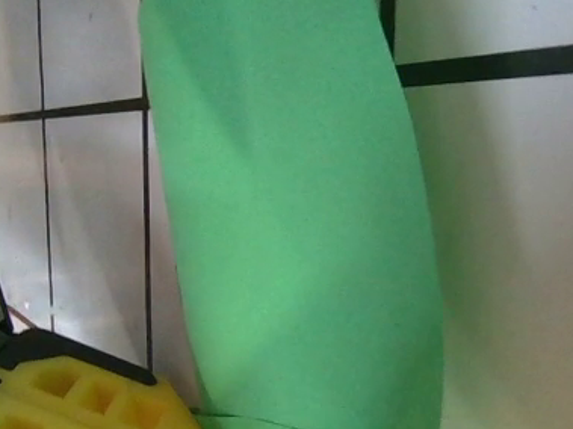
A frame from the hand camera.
In this image, is point 14,150 over 0.4 m away from the camera?
=> No.
In this image, is point 523,361 over 0.2 m away from the camera?
=> No.
In this image, is point 283,333 over 0.09 m away from the camera?
=> Yes.
In this image, is point 410,410 over 0.2 m away from the camera?
=> No.
